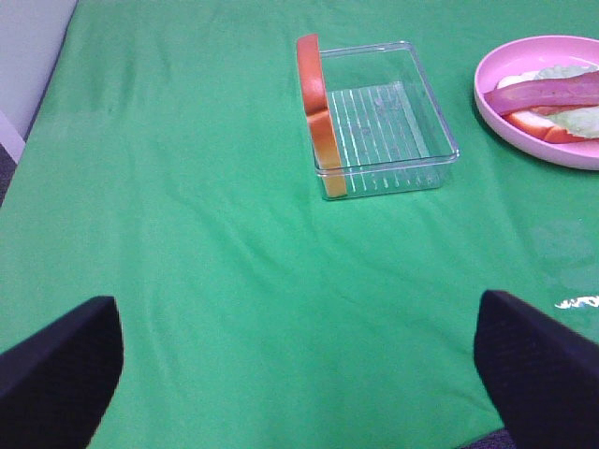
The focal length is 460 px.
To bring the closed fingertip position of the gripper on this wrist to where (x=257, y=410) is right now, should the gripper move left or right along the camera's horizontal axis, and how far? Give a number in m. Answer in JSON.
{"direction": "left", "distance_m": 0.029}

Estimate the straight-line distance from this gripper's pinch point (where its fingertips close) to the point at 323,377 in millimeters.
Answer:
252

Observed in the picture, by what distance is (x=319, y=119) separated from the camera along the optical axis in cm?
38.7

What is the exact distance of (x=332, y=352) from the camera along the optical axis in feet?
1.193

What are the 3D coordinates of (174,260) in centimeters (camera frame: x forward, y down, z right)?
(42.7, 5.2, -11.4)

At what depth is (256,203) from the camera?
1.520ft

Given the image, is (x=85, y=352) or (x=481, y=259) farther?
(x=481, y=259)

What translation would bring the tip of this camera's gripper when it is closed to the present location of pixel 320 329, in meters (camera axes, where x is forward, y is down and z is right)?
(0.255, 0.070, 0.019)

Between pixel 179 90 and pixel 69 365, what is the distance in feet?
1.757

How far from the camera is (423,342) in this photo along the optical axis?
364 millimetres

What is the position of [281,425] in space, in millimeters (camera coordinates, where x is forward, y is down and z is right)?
(333, 158, -12)

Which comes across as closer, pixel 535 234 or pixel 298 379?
pixel 298 379

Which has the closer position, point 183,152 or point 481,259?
point 481,259

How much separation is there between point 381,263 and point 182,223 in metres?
0.196

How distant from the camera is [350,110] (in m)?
0.543

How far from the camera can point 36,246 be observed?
447mm

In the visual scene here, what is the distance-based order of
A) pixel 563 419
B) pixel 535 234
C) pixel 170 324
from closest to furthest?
1. pixel 563 419
2. pixel 170 324
3. pixel 535 234

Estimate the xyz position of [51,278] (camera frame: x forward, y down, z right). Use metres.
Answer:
(0.423, 0.067, -0.223)

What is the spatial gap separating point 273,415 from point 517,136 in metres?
0.348

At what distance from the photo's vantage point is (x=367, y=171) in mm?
426

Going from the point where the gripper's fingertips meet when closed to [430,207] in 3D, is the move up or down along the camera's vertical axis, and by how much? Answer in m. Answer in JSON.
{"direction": "up", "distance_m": 0.029}

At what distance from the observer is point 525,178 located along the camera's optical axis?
0.462 m

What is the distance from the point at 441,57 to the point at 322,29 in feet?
0.563

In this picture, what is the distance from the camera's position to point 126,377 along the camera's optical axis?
36.2 cm

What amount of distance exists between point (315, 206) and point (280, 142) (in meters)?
0.101

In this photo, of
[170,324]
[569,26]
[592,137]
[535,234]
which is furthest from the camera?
[569,26]

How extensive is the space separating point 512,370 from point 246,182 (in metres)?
0.396
